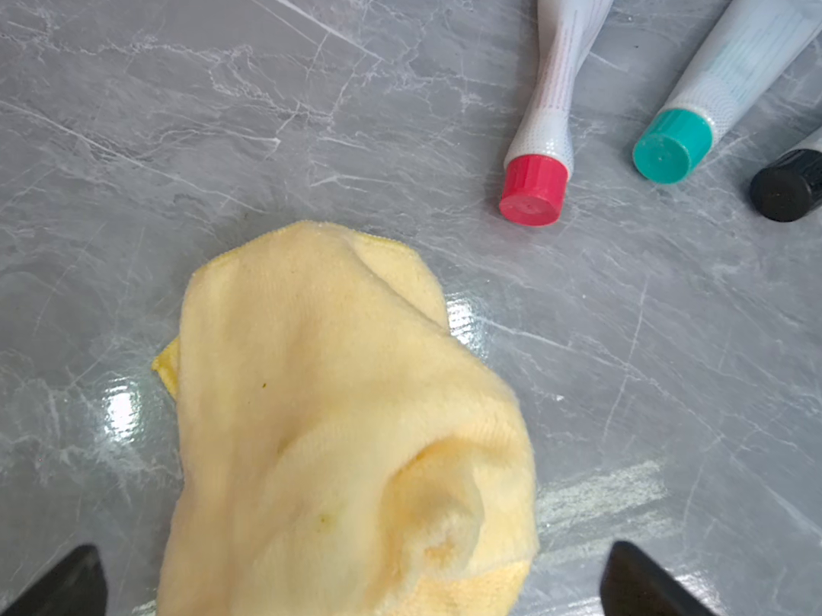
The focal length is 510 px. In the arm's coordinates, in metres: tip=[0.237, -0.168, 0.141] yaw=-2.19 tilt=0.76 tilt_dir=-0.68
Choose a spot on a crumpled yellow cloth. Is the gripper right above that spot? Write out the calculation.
Crumpled yellow cloth: at (338, 449)
Spot straight below the gripper: (349, 517)
Gap right in the picture: about -0.003 m
Gap up in the picture: about 0.020 m
Picture right, in the arm's axes = (cos(yaw), sin(yaw)) = (cos(-2.19), sin(-2.19)) = (-0.580, -0.814)
Picture up, in the arm's axes = (-sin(yaw), cos(yaw)) = (0.814, -0.580)
Move = gap right * picture right + gap up * picture up = -0.003 * (-0.580, -0.814) + 0.020 * (0.814, -0.580) = (0.018, -0.009) m
Target = tip + move = (0.237, -0.168) + (0.018, -0.009) = (0.255, -0.177) m
Distance to move = sqrt(0.018^2 + (-0.009)^2) = 0.02012 m
Lined up (within 0.02 m)? 0.02012 >= 0.02, so no
